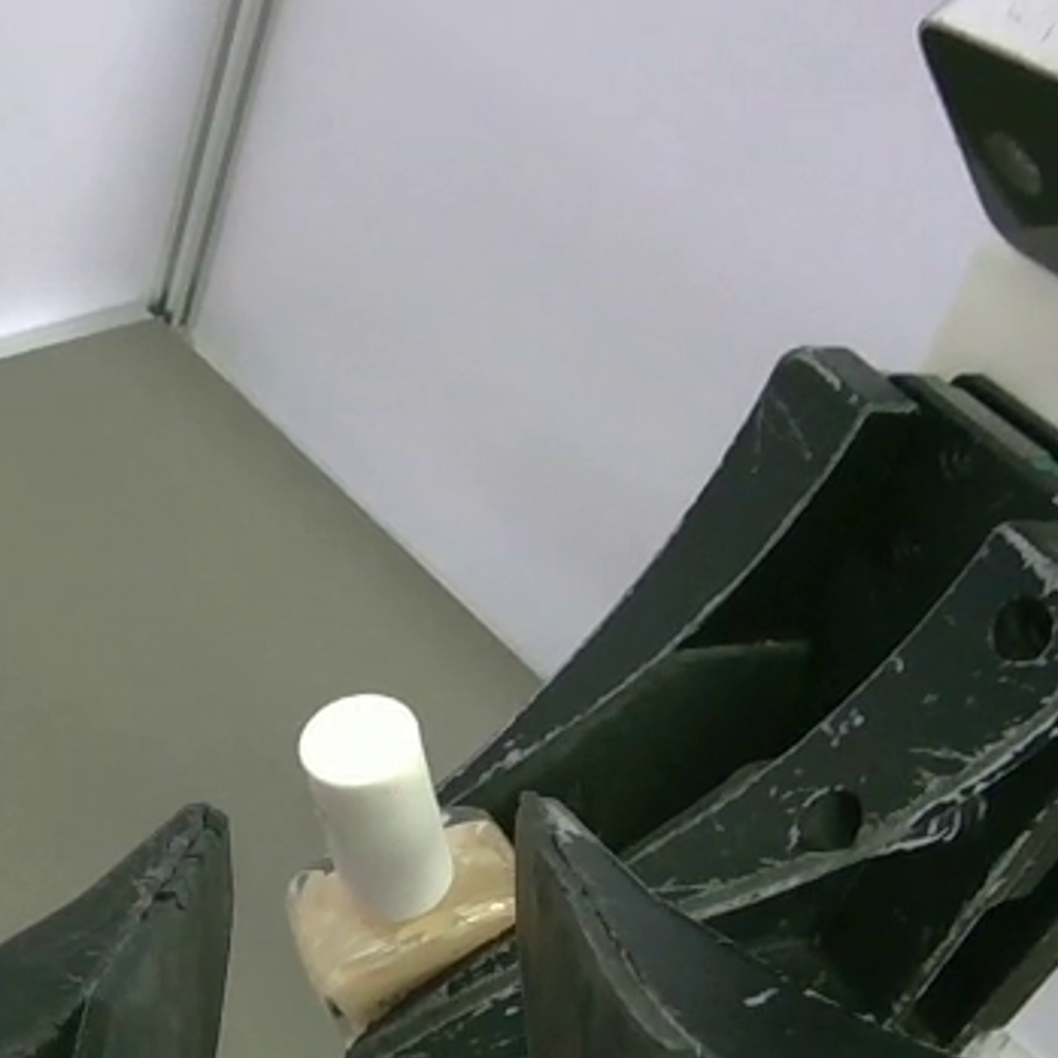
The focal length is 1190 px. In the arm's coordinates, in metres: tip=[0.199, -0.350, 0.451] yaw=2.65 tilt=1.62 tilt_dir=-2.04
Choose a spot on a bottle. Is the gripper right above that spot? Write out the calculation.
Bottle: pixel (404, 923)
Spot straight below the gripper: (365, 833)
Offset right in the picture: about 0.013 m
Offset up in the picture: about 0.003 m
Picture right, in the arm's axes = (cos(yaw), sin(yaw)) = (cos(2.65), sin(2.65)) = (-0.882, 0.472)
Picture up, in the arm's axes = (-sin(yaw), cos(yaw)) = (-0.472, -0.882)
Move = offset right * picture right + offset up * picture up = 0.013 * (-0.882, 0.472) + 0.003 * (-0.472, -0.882) = (-0.013, 0.003) m
Target = tip + move = (0.199, -0.350) + (-0.013, 0.003) = (0.186, -0.347) m
Length of the move = sqrt((-0.013)^2 + 0.003^2) = 0.013 m
Lined up (within 0.02 m)? 0.013 < 0.02, so yes
